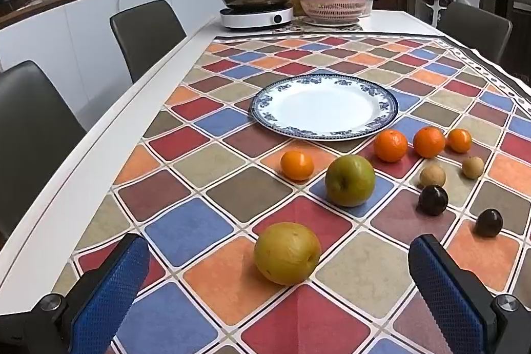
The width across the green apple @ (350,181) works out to 47 mm.
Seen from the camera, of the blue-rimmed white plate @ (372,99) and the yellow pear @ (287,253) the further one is the blue-rimmed white plate.
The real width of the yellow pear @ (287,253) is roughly 46 mm.
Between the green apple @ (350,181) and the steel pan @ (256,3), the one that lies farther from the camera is the steel pan.
